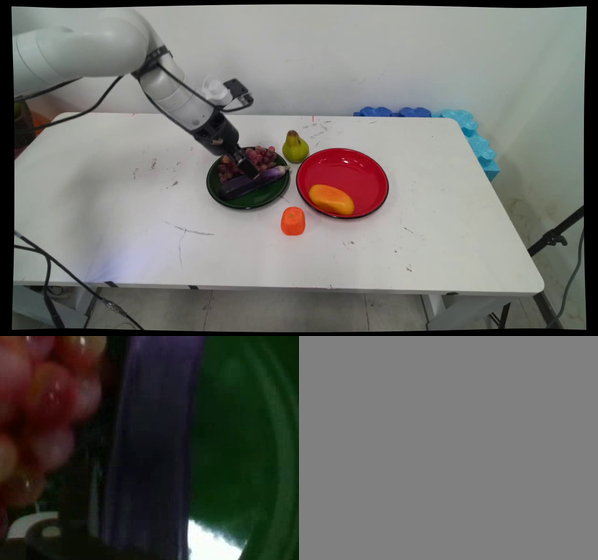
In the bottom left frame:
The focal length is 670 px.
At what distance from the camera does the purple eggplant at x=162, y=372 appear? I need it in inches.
Around 10.0 in.

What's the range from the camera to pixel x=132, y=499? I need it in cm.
Looks like 25.1 cm.

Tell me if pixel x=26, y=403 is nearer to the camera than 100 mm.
No.

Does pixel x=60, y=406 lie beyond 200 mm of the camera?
Yes.

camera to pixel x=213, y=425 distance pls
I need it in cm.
Around 29.1 cm.

